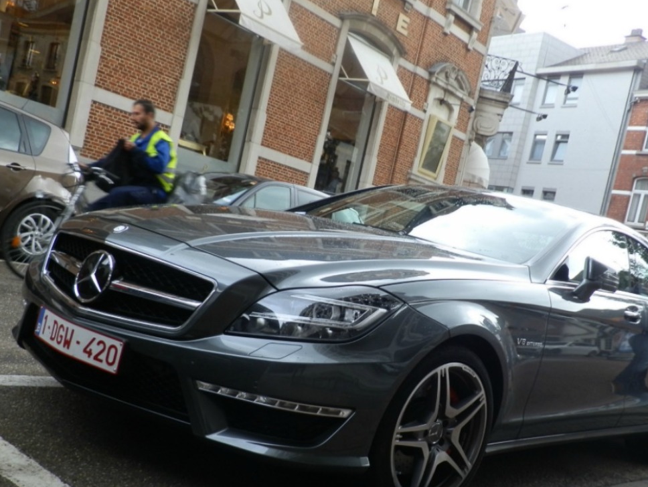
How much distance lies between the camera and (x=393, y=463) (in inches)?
129

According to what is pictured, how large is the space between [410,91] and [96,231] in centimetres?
1921

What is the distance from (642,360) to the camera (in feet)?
16.4

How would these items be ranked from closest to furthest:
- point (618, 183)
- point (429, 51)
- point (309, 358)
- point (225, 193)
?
point (309, 358)
point (225, 193)
point (429, 51)
point (618, 183)

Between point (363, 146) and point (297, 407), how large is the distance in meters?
18.7

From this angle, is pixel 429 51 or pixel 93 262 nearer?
pixel 93 262

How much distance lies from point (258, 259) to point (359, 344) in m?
0.51

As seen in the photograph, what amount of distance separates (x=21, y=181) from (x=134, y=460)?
225 inches

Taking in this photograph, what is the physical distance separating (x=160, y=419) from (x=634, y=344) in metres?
2.92

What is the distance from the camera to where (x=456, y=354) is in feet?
11.4

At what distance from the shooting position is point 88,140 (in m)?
14.7

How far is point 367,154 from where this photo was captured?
2138cm

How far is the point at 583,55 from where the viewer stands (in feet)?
164

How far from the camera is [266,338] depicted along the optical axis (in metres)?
3.04

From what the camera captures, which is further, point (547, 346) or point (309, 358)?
point (547, 346)

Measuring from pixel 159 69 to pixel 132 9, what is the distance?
3.77ft

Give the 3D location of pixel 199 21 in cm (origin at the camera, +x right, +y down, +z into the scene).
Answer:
(-228, -408, 1605)

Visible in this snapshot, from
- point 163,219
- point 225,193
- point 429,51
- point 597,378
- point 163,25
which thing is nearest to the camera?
point 163,219

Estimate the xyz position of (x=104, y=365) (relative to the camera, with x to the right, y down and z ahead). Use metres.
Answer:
(-0.81, 0.45, 3.20)

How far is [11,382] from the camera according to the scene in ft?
13.7

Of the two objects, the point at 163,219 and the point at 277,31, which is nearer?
the point at 163,219

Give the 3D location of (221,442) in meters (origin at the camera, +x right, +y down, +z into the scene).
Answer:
(-0.36, 0.70, 3.03)

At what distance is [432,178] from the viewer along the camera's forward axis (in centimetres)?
2380
